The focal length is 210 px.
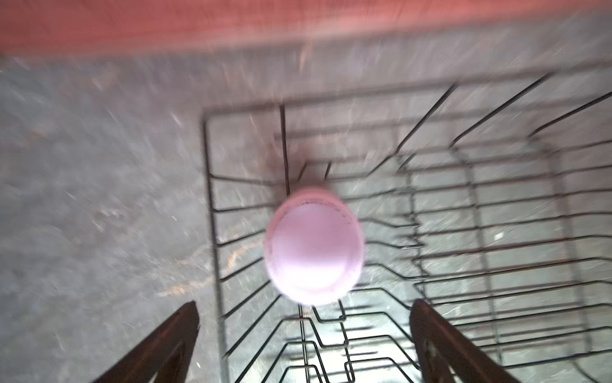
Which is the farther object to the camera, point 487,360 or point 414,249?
point 414,249

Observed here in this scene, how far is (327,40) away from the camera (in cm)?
30.4

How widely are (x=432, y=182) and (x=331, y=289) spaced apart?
0.764 ft

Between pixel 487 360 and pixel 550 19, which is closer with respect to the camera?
pixel 487 360

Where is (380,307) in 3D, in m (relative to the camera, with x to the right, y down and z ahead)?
(0.098, 0.141, 0.275)

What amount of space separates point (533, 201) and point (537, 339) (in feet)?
0.545

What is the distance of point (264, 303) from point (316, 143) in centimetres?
20.6

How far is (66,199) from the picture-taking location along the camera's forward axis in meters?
0.283

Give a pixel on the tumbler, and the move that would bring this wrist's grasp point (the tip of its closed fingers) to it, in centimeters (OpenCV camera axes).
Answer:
[313,251], offset (0.6, -1.6, 3.2)

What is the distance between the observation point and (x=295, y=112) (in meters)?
0.294

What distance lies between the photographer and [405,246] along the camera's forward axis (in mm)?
280

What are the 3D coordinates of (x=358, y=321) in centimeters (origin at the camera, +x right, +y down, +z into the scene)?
(6.9, 15.7, 27.3)

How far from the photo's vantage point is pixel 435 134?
29.3cm

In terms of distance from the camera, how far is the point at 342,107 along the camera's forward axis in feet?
0.968

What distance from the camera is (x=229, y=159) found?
289mm

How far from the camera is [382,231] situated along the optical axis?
281 millimetres

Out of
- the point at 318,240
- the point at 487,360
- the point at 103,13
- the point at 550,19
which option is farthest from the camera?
the point at 550,19

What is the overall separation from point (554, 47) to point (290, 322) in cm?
51.2
